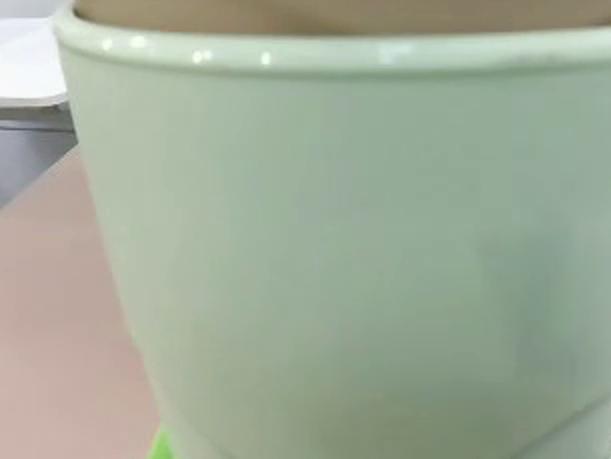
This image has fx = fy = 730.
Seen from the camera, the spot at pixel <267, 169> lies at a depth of 0.059 m.
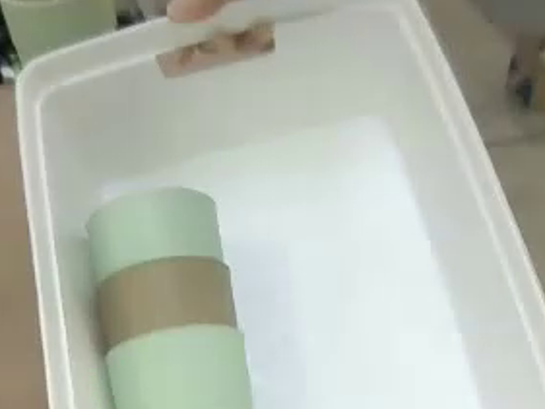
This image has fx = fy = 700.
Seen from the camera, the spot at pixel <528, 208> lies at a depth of 2.016 m.
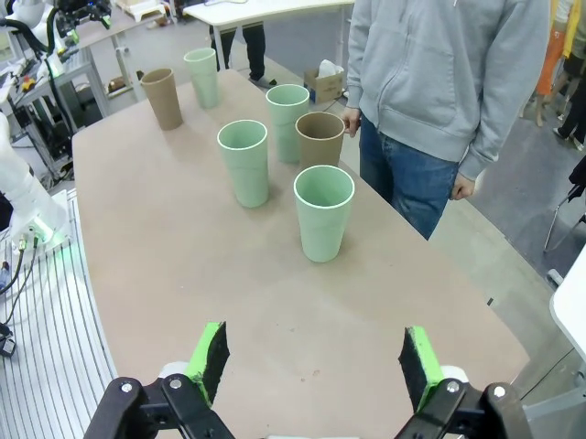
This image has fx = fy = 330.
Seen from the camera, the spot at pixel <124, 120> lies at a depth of 0.905 m.
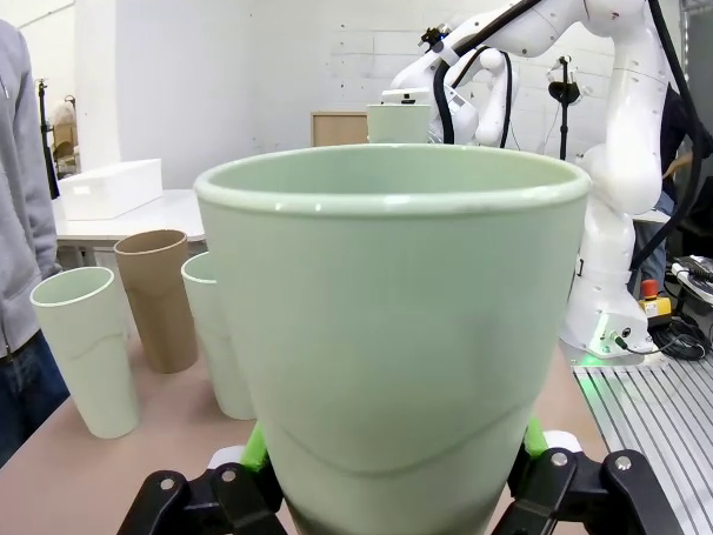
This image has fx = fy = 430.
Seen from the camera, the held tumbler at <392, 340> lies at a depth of 0.061 m.
